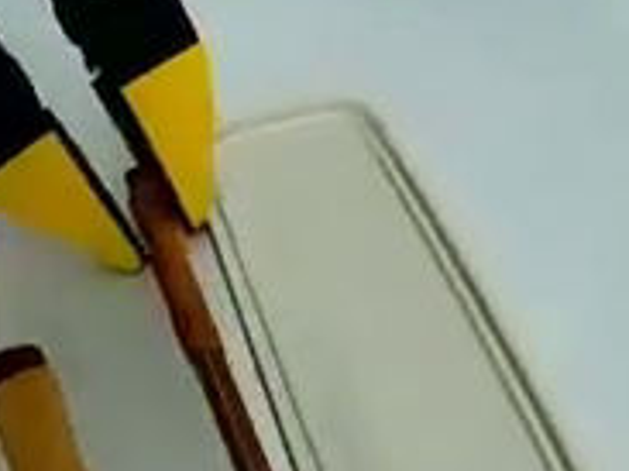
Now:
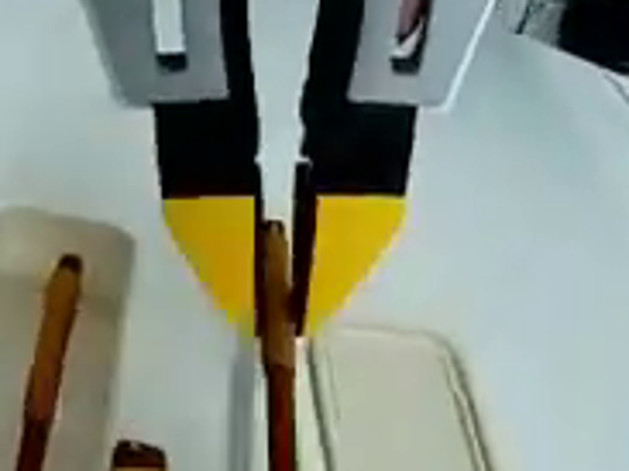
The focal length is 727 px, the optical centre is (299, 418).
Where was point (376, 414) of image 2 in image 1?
[287, 213]
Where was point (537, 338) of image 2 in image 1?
[476, 71]
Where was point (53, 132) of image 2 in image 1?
out of view
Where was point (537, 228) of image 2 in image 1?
out of view
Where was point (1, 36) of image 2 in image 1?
out of view
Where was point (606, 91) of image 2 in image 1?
out of view
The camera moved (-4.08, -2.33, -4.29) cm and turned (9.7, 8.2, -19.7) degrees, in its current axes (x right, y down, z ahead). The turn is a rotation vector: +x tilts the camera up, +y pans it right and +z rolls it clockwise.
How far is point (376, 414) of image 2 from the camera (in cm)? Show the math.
In image 1: (287, 213)
Lens distortion: too large to triangulate
Depth: about 23.1 cm
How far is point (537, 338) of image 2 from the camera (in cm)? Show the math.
In image 1: (476, 71)
Lens distortion: too large to triangulate
Depth: about 27.9 cm
